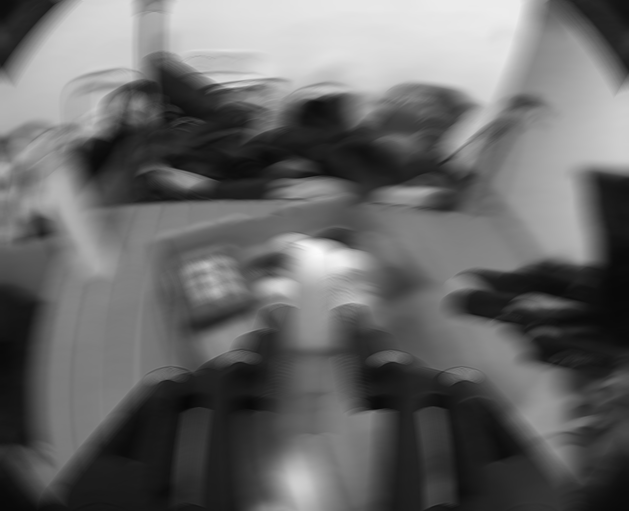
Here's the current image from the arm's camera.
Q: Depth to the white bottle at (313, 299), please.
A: 117 mm.
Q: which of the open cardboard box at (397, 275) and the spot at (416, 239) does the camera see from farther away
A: The spot at (416, 239).
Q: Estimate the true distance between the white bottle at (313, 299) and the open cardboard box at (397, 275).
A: 267 mm.
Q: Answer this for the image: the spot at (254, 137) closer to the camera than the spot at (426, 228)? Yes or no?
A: No.
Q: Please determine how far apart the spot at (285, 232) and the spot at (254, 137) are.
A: 531 mm.
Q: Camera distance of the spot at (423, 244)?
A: 480 mm.
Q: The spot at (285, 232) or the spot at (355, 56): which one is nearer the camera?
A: The spot at (285, 232).
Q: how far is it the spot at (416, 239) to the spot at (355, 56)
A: 707 mm.
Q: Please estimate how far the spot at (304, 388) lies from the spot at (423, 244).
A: 460 mm.
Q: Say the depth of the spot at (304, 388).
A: 96 mm.
